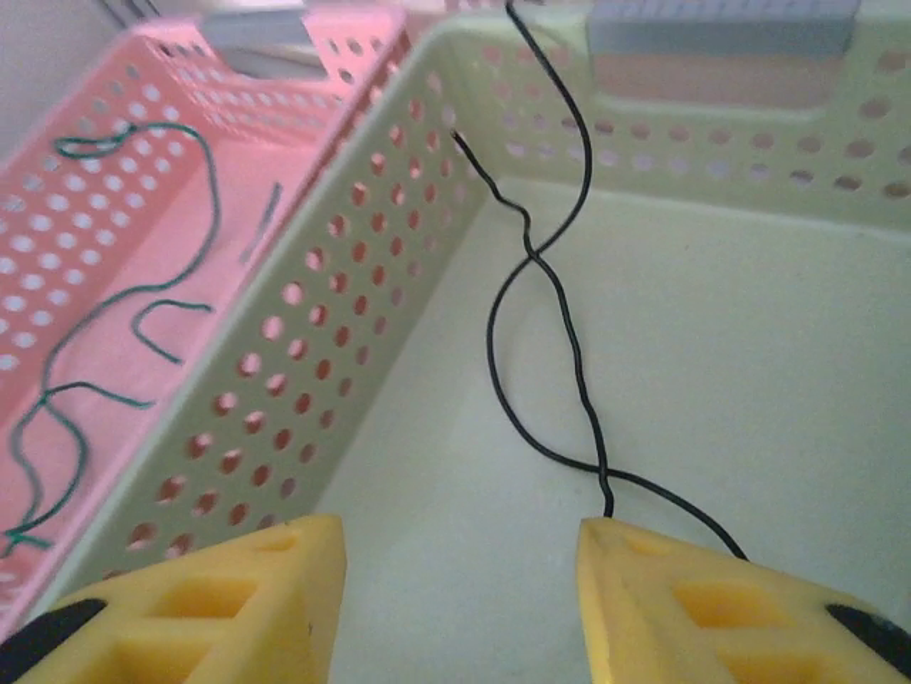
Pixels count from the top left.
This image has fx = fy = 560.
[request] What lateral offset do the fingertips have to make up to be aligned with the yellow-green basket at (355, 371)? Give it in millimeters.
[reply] Roughly 42 mm left.
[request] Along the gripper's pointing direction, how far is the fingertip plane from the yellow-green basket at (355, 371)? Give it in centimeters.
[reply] About 12.9 cm, forward only.
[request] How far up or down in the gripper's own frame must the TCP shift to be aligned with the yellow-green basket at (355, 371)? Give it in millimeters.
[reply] It's 41 mm down.
